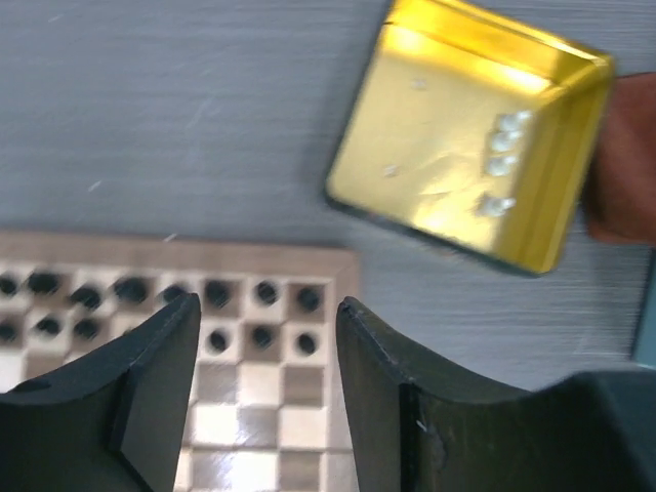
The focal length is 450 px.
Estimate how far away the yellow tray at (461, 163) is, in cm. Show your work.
Actual size ~ 17.4 cm
Edge pixels: (361, 90), (585, 168)
Apparent size = sqrt((585 - 361)**2 + (168 - 90)**2) = 237 px
Depth = focal length * actual size / apparent size = 450 * 17.4 / 237 = 33.0 cm
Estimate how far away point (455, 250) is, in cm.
32.0
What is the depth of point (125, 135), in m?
0.354
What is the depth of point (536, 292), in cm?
35.2
